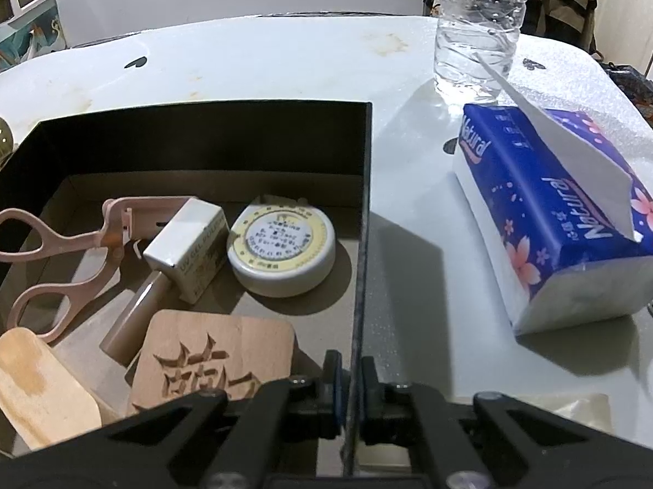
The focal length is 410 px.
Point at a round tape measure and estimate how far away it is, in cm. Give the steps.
Position in the image: (282, 249)
Edge pixels: (227, 246), (335, 246)
Span in pixels = 335 - 227 = 108 px
Actual span ≈ 5.1 cm
Depth = focal length × actual span / span in pixels = 410 × 5.1 / 108 = 19.4 cm
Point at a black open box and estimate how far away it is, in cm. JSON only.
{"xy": [210, 142], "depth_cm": 19.4}
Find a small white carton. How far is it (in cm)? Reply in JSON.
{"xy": [188, 246], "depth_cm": 16.9}
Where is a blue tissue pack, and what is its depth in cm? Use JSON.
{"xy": [568, 219], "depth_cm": 14.8}
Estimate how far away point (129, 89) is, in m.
0.323
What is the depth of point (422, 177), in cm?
24.4
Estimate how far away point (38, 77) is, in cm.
37.5
